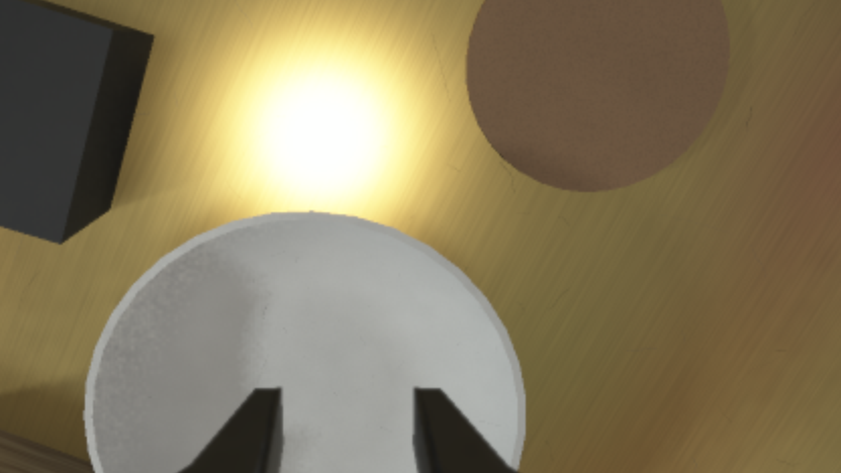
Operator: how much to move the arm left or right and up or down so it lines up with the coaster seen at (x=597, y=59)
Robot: In the plane at right angles to the fingers, the tool must move to align with the coaster seen at (x=597, y=59) by 8.9 cm to the right and 5.6 cm up.
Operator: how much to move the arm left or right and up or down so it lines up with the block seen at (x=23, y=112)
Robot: In the plane at right angles to the fingers, the tool must move to align with the block seen at (x=23, y=112) by 9.6 cm to the left and 4.2 cm up.
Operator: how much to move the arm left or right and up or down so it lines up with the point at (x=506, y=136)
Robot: In the plane at right angles to the fingers, the tool must move to align with the point at (x=506, y=136) by 5.8 cm to the right and 2.9 cm up.
